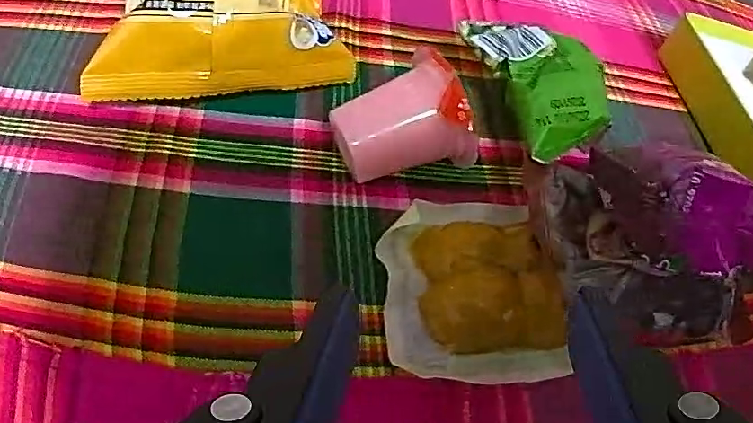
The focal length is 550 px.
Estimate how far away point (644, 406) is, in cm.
7.8
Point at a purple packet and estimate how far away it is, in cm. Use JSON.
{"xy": [696, 223], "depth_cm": 15.6}
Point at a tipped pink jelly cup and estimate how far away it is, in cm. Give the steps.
Pixel: (400, 124)
Edges: (333, 136), (467, 100)
Size in the image = √((467 - 333)² + (136 - 100)²) = 139 px
Actual size ≈ 4.6 cm
Depth = focal length × actual size / size in the image = 550 × 4.6 / 139 = 18.2 cm
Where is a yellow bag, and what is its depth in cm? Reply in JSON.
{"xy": [220, 7], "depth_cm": 17.4}
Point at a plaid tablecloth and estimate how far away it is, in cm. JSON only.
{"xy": [13, 115], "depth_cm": 16.1}
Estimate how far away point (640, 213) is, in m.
0.166
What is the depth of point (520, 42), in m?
0.230
